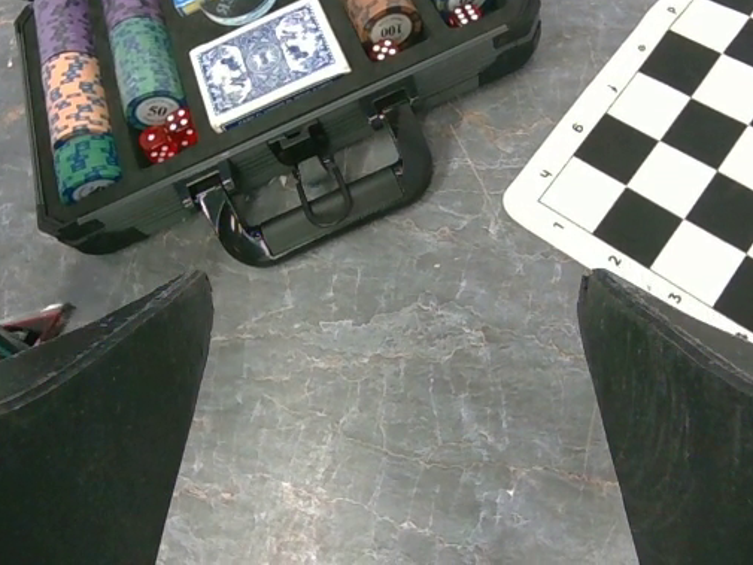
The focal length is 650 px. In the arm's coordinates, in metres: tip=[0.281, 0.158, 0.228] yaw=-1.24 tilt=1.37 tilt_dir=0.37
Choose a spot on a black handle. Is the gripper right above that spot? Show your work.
Black handle: pixel (388, 188)
Going straight down, the gripper lands at: (477, 426)
Gap right in the image ≈ -0.045 m
Gap up in the image ≈ 0.135 m
Image right, in the arm's axes = (cos(yaw), sin(yaw)) = (cos(-1.24), sin(-1.24)) = (0.325, -0.946)
Image up, in the arm's axes = (-sin(yaw), cos(yaw)) = (0.946, 0.325)
Move = gap right · image right + gap up · image up = -0.045 · (0.325, -0.946) + 0.135 · (0.946, 0.325) = (0.113, 0.086) m
Target = tip + move = (0.281, 0.158) + (0.113, 0.086) = (0.394, 0.244) m
Distance to move = √(0.113² + 0.086²) = 0.142 m
Lined up (within 0.02 m)? 0.142 ≥ 0.02, so no
